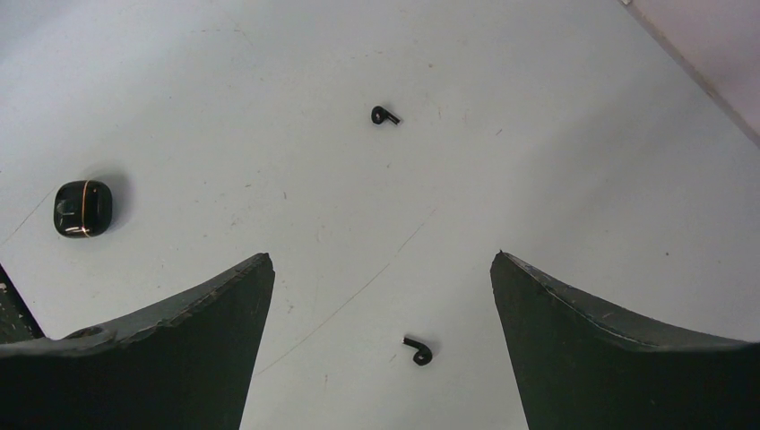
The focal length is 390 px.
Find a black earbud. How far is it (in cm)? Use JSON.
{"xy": [423, 356], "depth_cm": 35.5}
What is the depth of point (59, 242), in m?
0.355
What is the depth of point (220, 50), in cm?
40.8
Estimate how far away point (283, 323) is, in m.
0.356
